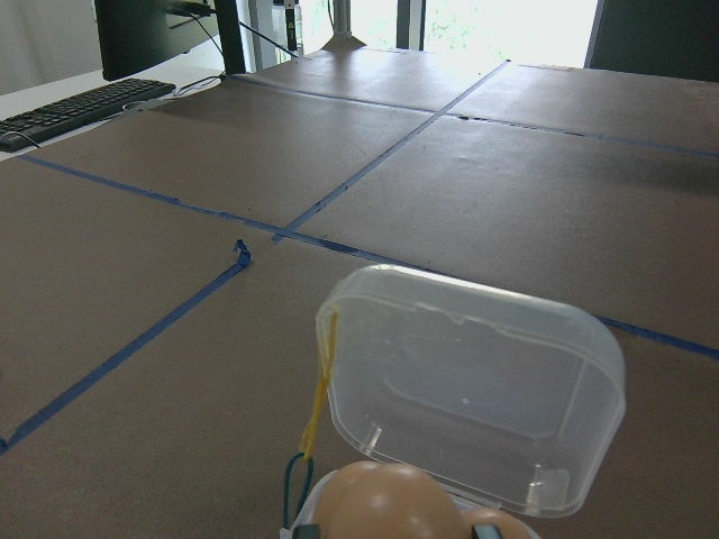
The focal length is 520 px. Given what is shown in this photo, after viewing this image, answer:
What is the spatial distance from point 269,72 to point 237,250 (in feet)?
2.17

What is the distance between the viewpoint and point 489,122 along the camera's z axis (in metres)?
0.75

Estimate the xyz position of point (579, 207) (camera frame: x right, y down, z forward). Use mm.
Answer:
(219, -66, 524)

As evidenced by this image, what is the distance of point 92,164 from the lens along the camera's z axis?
622 millimetres

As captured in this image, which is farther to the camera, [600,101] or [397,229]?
[600,101]

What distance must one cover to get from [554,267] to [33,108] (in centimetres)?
117.2

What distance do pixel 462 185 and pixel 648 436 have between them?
0.34 m

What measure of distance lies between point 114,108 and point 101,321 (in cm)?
92.0

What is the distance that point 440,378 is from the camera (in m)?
0.20

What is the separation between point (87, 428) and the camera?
29.5 centimetres

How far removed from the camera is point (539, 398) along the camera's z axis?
19.1cm

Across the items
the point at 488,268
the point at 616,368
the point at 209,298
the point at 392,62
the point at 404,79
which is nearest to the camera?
the point at 616,368

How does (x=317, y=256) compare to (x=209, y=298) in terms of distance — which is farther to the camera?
(x=317, y=256)

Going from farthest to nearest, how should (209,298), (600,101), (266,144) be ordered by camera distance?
(600,101) → (266,144) → (209,298)

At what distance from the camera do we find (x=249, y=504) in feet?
0.84

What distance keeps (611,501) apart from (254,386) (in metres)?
0.20

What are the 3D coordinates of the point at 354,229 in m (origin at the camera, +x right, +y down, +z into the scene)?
(-0.005, -0.040, 0.487)

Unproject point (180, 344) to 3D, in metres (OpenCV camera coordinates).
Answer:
(-0.122, 0.049, 0.354)

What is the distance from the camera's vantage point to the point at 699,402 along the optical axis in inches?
12.20

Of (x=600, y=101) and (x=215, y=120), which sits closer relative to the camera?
(x=215, y=120)

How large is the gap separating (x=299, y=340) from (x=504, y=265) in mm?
188

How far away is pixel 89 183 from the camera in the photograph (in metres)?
0.58

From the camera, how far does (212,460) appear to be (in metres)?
0.28
